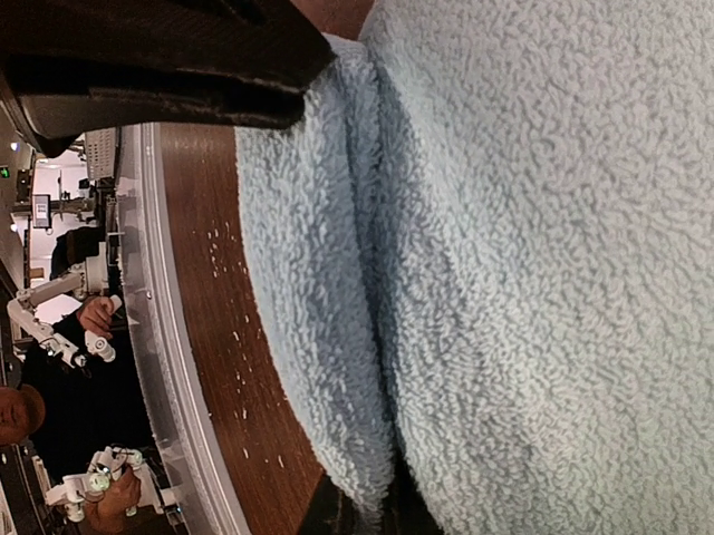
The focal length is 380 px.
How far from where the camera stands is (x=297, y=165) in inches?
2.92

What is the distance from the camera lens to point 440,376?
66 millimetres

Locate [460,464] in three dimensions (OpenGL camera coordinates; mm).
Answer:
(18, -37, -61)

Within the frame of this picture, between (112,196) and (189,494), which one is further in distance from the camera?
(112,196)

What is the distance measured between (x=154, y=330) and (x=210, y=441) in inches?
6.84

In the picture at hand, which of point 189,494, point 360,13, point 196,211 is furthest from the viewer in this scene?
point 189,494

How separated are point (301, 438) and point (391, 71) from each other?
13.8 centimetres

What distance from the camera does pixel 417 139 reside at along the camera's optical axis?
7.1cm

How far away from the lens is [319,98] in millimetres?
73

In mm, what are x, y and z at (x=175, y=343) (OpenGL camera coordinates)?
(-174, -73, -318)

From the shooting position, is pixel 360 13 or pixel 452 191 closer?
pixel 452 191

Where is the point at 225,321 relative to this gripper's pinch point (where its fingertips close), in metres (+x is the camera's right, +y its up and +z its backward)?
(-0.078, 0.023, -0.108)

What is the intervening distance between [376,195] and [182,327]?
281 mm

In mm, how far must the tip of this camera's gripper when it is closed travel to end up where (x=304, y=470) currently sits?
72

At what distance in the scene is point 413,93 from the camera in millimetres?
70

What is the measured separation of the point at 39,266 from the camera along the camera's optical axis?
7.796 ft

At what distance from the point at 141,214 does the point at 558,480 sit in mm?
477

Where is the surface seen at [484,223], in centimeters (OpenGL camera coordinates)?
(2.1, 0.7, -6.2)

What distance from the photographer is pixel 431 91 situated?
0.07m

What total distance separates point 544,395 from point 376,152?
0.06m

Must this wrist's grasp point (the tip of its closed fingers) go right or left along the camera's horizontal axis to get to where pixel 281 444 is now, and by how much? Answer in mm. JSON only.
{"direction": "left", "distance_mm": 40}

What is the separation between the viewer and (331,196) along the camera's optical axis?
7.3 centimetres

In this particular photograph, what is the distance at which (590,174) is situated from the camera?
47mm

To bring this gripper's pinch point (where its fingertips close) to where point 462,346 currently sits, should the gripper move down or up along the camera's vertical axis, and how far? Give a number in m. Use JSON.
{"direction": "up", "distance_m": 0.040}

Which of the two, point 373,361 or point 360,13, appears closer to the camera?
point 373,361

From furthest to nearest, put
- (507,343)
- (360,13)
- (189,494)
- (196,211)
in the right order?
(189,494) → (196,211) → (360,13) → (507,343)

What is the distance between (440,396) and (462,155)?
4.3 centimetres
